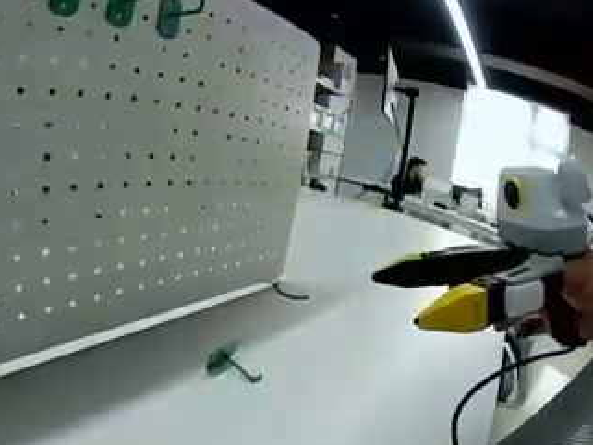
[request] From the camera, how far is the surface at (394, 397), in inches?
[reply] That's 14.0 inches.
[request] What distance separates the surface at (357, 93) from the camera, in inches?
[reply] Estimated at 220.5 inches.
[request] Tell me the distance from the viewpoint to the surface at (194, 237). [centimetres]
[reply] Approximately 41.5 centimetres.
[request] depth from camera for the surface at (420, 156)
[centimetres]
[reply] Estimated at 545.8 centimetres.
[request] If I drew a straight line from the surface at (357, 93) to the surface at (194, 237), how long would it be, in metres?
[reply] roughly 5.645 metres
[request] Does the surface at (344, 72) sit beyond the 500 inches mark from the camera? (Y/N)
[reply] N.
